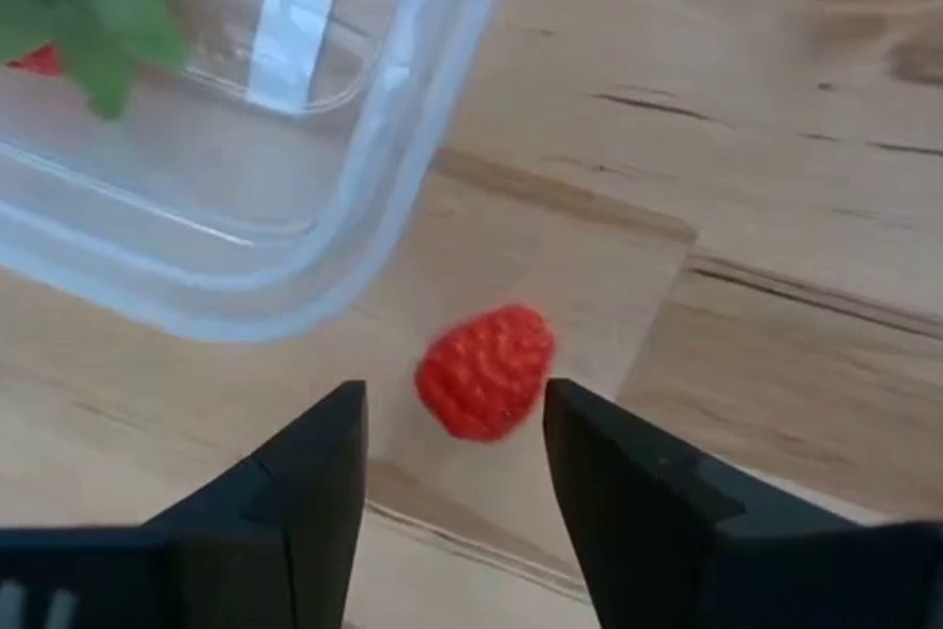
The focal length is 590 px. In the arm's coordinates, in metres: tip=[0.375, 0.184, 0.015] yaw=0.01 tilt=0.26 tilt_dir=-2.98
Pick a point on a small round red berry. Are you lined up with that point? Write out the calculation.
Small round red berry: pixel (487, 369)
Going straight down, the gripper lands at: (476, 368)
Gap right in the picture ≈ 0.002 m
Gap up in the picture ≈ 0.000 m
Picture right, in the arm's axes = (cos(yaw), sin(yaw)) = (cos(0.01), sin(0.01)) = (1.000, 0.010)
Picture up, in the arm's axes = (-sin(yaw), cos(yaw)) = (-0.010, 1.000)
Move = gap right × picture right + gap up × picture up = 0.002 × (1.000, 0.010) + 0.000 × (-0.010, 1.000) = (0.002, 0.000) m
Goal = tip + move = (0.375, 0.184) + (0.002, 0.000) = (0.377, 0.184) m
Distance to move = √(0.002² + 0.000²) = 0.002 m
Lined up (within 0.02 m)? 0.002 < 0.02, so yes
